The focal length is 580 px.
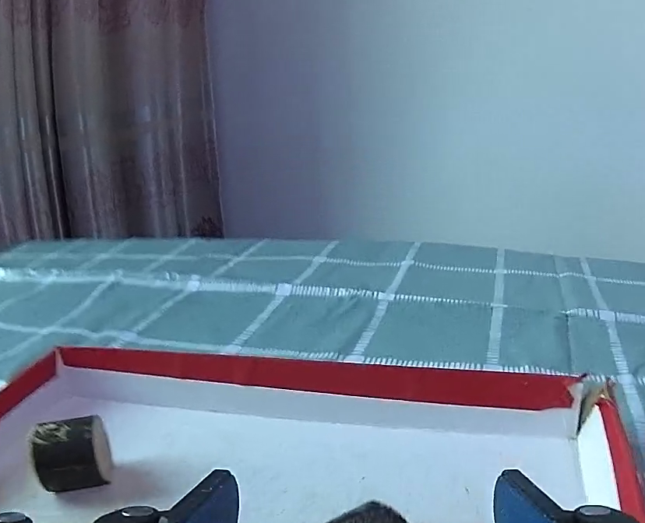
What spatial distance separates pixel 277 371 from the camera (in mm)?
309

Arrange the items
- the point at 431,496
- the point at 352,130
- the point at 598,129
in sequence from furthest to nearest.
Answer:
1. the point at 352,130
2. the point at 598,129
3. the point at 431,496

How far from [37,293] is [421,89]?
0.83 meters

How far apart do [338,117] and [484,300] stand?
32.80 inches

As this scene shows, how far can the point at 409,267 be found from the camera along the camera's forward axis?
0.56 m

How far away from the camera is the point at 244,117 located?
4.437 feet

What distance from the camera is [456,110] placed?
3.564 ft

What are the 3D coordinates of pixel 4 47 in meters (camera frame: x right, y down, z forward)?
(-0.562, -0.394, 0.873)

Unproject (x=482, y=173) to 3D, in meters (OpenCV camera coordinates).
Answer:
(0.305, -0.176, 1.090)

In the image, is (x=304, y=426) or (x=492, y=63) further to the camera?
(x=492, y=63)

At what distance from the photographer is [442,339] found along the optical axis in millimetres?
403

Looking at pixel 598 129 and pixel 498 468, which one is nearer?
pixel 498 468

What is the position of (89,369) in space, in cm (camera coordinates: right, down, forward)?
(-14.7, 6.3, 34.0)

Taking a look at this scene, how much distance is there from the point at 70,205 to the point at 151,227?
0.26 metres

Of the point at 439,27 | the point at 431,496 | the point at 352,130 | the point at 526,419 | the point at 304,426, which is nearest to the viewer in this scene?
the point at 431,496

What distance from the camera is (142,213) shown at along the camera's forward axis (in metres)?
1.31

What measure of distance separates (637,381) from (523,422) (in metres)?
0.11

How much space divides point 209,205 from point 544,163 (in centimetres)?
81.1

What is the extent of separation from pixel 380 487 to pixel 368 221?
40.33 inches

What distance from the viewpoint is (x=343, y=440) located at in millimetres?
287

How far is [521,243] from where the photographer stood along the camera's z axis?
1.08m

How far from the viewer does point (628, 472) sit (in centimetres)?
20.0

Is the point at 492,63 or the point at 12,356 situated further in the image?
the point at 492,63
